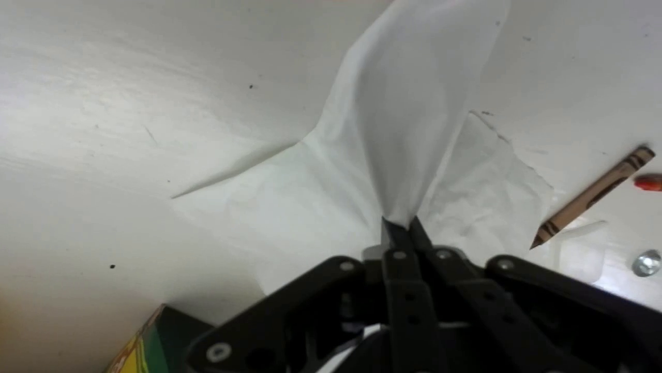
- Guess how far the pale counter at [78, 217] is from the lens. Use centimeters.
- About 18.6 cm
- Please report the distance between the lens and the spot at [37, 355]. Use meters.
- About 0.223 m
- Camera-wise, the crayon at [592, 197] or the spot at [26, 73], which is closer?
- The spot at [26, 73]
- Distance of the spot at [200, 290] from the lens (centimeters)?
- About 22.2 cm
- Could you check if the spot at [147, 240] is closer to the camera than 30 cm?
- Yes
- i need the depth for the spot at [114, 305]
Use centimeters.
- About 21.6 cm
